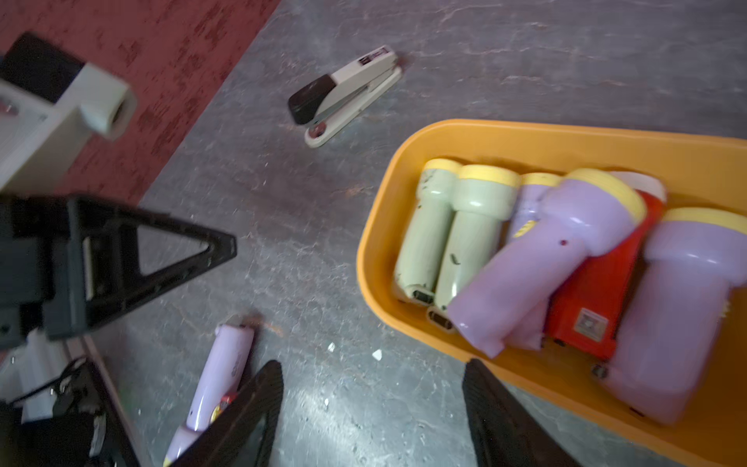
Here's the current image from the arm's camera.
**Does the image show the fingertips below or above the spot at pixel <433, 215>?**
below

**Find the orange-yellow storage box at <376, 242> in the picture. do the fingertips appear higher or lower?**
lower

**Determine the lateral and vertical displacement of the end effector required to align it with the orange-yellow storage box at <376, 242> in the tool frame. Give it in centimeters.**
0.4 cm to the right / 2.0 cm down

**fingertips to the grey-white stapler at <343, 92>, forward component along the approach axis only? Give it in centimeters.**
approximately 29.9 cm

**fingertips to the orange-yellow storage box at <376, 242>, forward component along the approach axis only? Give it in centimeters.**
approximately 13.0 cm

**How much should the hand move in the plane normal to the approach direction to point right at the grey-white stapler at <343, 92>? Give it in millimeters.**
34 mm to the left / 83 mm up

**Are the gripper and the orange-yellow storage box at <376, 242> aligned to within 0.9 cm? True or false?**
false

